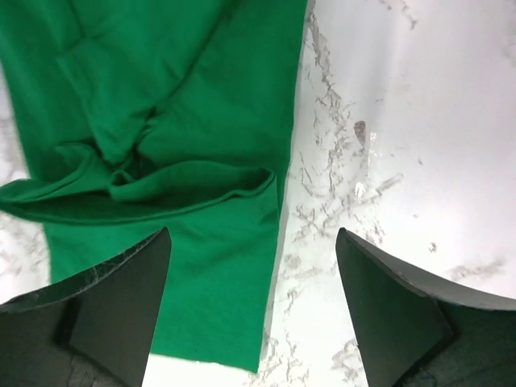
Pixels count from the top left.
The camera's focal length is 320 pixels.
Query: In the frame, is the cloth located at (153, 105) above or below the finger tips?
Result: Above.
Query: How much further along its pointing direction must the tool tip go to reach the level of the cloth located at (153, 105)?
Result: 8.6 cm.
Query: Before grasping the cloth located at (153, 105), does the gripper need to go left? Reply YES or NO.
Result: YES.
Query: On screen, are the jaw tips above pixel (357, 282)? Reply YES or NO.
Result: YES.
